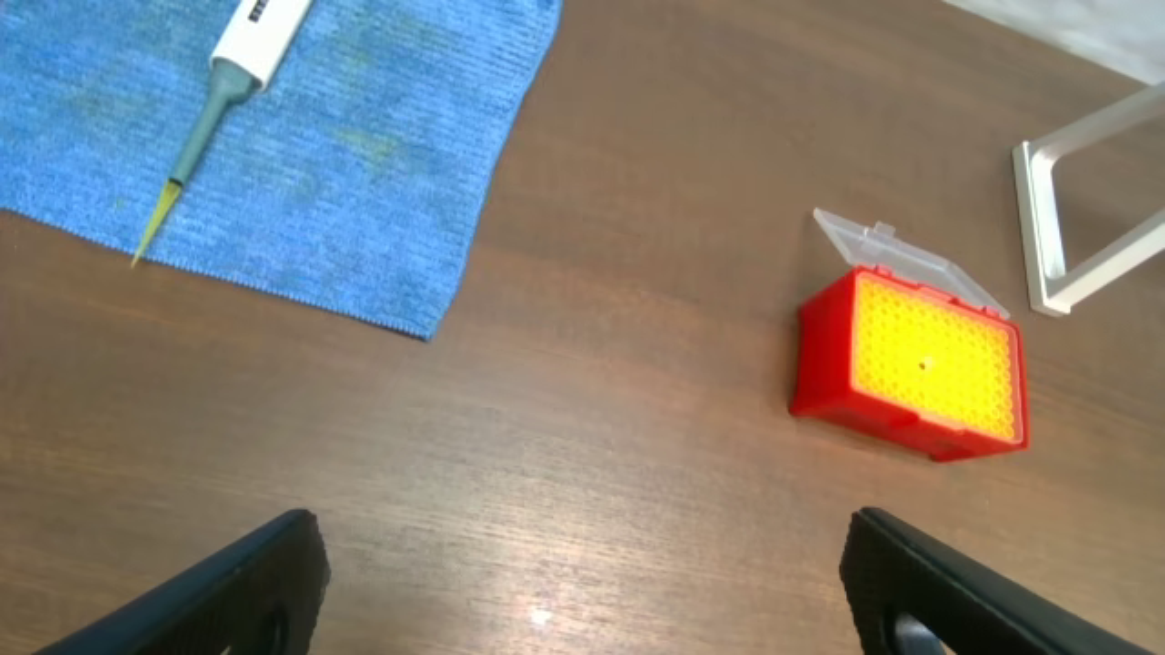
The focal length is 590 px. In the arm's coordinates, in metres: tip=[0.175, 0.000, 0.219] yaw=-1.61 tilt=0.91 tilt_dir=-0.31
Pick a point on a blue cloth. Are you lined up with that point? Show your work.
Blue cloth: at (324, 211)
Spot straight below the gripper: (451, 560)
Offset right in the picture: about -0.093 m
Offset up in the picture: about 0.185 m
Picture right, in the arm's axes = (cos(yaw), sin(yaw)) = (cos(-1.61), sin(-1.61)) = (-0.039, -0.999)
Picture up, in the arm's axes = (-sin(yaw), cos(yaw)) = (0.999, -0.039)
Move = offset right * picture right + offset up * picture up = -0.093 * (-0.039, -0.999) + 0.185 * (0.999, -0.039) = (0.188, 0.086) m
New position = tip + move = (0.175, 0.000) + (0.188, 0.086) = (0.363, 0.086) m
Length of the move = sqrt(0.188^2 + 0.086^2) = 0.207 m
Lined up (within 0.02 m)? 0.207 >= 0.02, so no
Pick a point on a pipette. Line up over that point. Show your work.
Pipette: at (257, 37)
Spot straight below the gripper: (451, 560)
Offset right in the picture: about -0.146 m
Offset up in the picture: about 0.279 m
Picture right, in the arm's axes = (cos(yaw), sin(yaw)) = (cos(-1.61), sin(-1.61)) = (-0.039, -0.999)
Picture up, in the arm's axes = (-sin(yaw), cos(yaw)) = (0.999, -0.039)
Move = offset right * picture right + offset up * picture up = -0.146 * (-0.039, -0.999) + 0.279 * (0.999, -0.039) = (0.284, 0.135) m
New position = tip + move = (0.175, 0.000) + (0.284, 0.135) = (0.459, 0.135) m
Length of the move = sqrt(0.284^2 + 0.135^2) = 0.314 m
Lined up to begin with (within 0.02 m)? 0.314 >= 0.02, so no
